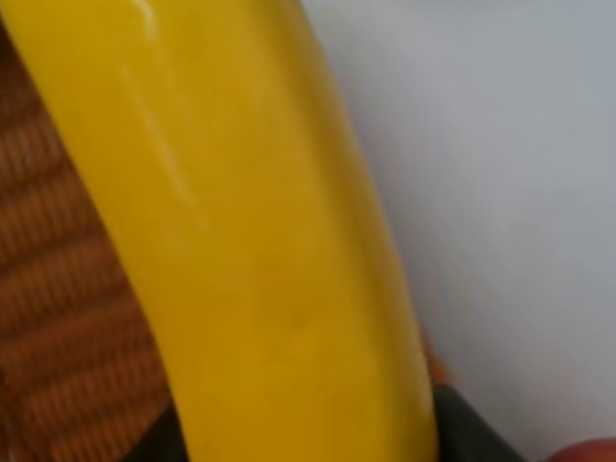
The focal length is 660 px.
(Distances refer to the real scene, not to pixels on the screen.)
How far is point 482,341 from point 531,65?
11.2 cm

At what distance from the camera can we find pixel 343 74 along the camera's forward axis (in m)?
0.259

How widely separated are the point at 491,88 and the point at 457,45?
0.070 ft

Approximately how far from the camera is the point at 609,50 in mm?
259

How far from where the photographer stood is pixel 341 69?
258 millimetres

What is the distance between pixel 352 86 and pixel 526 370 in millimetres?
137

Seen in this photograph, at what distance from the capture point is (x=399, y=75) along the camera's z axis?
25.9 centimetres

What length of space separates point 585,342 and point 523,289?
0.035 meters

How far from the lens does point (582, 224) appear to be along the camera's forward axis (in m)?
0.270

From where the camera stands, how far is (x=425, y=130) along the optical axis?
0.263 meters

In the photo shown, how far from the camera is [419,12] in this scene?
0.256m

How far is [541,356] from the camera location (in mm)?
279

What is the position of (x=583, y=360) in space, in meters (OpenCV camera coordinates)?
(0.114, 0.054, 0.280)

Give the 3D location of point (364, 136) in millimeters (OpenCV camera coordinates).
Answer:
(22, -37, 263)

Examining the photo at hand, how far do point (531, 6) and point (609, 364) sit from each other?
148 millimetres

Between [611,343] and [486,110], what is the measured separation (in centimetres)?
11.0

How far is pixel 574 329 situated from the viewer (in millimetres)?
277

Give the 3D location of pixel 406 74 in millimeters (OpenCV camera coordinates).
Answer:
(38, -61, 259)
